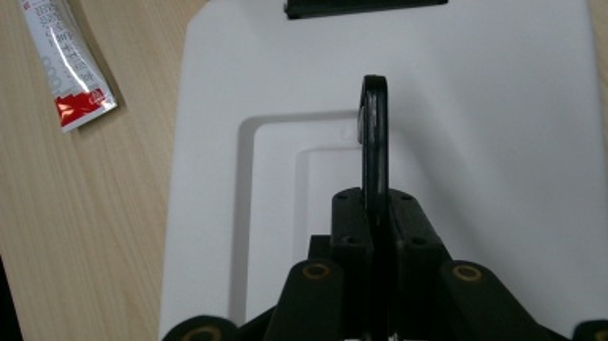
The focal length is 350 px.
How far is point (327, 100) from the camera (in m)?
0.174
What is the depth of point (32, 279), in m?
0.192
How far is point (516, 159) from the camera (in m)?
0.155
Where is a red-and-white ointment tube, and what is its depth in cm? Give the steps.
Location: (80, 89)
Edge pixels: (43, 66), (89, 50)
Apparent size = sqrt((89 - 43)**2 + (66 - 50)**2) = 49 px
True size ~ 2.6 cm
Depth = focal length * true size / apparent size = 350 * 2.6 / 49 = 18.6 cm
